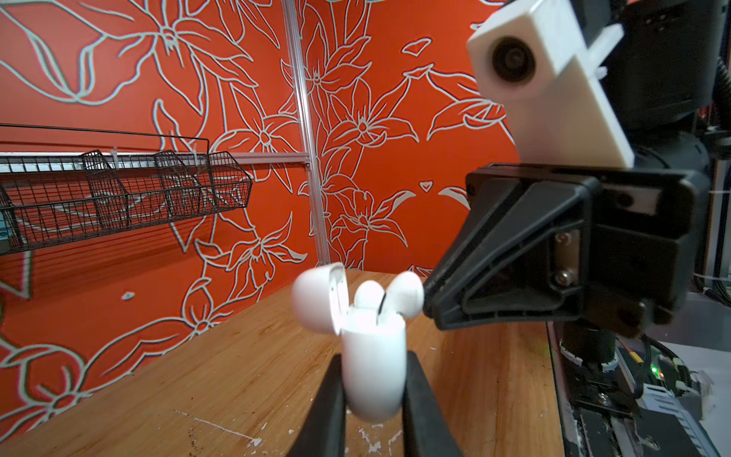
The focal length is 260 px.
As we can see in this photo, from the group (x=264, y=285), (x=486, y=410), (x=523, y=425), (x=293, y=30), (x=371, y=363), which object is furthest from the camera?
(x=293, y=30)

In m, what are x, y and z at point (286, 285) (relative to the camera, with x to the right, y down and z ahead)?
(-0.295, 0.213, 0.887)

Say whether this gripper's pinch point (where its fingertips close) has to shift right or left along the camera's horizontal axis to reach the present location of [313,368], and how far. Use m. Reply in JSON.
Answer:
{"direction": "left", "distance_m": 0.103}

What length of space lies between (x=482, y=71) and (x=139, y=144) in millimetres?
697

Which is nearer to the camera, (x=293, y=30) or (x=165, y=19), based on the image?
(x=165, y=19)

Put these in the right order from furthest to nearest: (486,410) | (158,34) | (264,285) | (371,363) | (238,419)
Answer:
1. (264,285)
2. (158,34)
3. (238,419)
4. (486,410)
5. (371,363)

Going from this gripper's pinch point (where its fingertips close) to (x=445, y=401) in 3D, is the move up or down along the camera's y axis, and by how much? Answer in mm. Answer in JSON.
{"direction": "down", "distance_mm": 188}

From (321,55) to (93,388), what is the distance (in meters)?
0.99

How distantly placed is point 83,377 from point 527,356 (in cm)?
79.6

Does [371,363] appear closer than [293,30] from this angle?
Yes

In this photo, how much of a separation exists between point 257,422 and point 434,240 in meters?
0.62

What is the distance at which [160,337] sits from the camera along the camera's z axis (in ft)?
1.89

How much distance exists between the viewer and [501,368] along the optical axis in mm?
403

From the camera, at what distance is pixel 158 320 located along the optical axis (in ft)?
1.89

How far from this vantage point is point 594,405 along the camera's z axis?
320 mm

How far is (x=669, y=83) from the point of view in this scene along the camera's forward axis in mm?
133

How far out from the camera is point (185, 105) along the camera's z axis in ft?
2.04

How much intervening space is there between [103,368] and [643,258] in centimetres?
79.1

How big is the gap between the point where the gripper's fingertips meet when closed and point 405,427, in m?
0.02

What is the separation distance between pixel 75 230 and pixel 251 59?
1.946ft

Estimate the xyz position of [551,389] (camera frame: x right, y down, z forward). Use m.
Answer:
(0.250, 0.222, 0.357)

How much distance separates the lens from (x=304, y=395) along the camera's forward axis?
402 mm

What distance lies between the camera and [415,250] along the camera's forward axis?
0.86 meters

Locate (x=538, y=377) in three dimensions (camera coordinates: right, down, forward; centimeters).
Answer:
(24.7, 21.8, 37.8)

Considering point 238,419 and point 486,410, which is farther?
point 238,419

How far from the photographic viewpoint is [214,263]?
26.91 inches

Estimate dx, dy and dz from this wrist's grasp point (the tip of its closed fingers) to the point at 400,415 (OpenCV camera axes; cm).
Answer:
(4.0, 19.7, 25.2)
